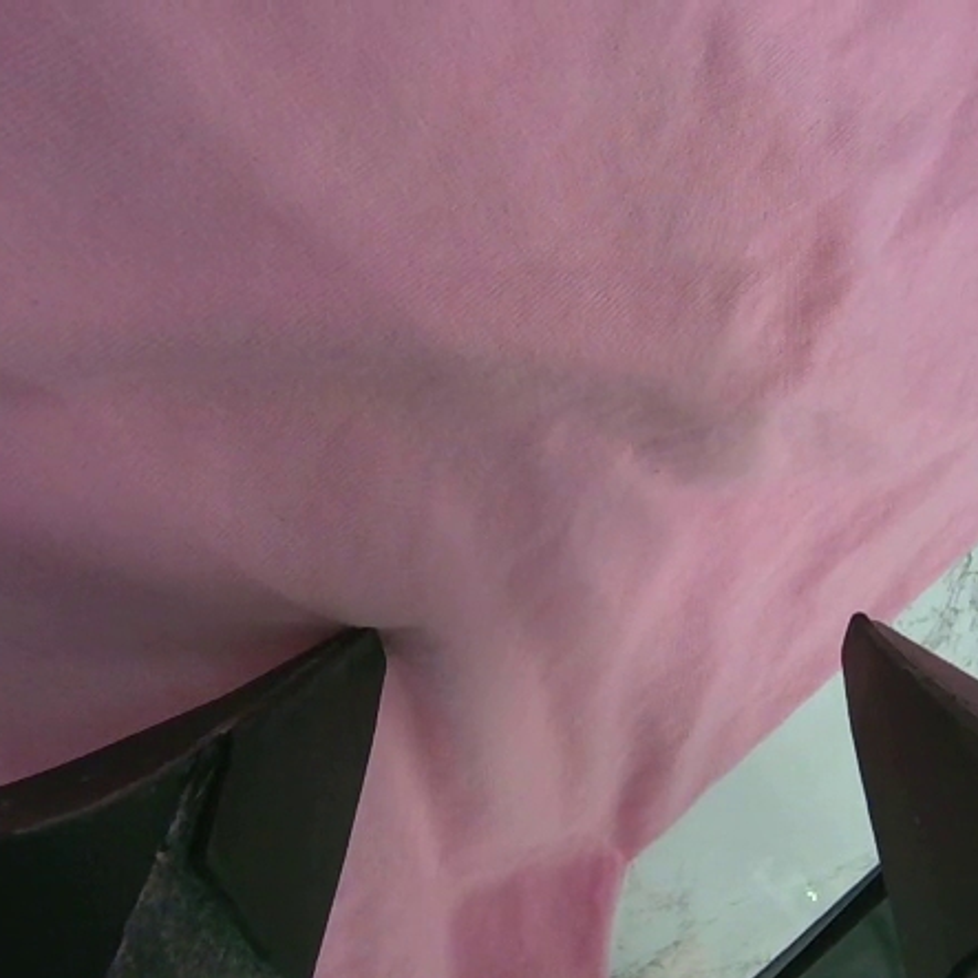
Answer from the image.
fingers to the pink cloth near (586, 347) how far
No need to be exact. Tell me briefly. Estimated at 2 in.
